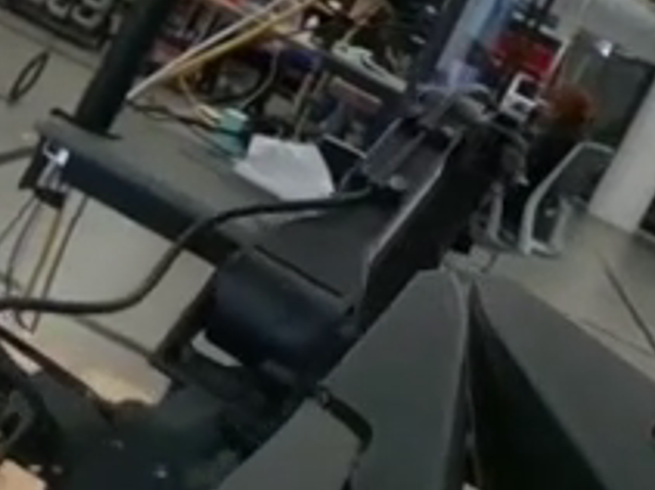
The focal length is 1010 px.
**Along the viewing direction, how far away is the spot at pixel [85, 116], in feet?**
approx. 4.1ft

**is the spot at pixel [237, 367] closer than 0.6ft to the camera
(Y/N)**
N

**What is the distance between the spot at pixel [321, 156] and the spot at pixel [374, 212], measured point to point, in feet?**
approx. 3.1ft

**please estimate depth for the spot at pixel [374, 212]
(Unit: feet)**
approx. 1.6ft

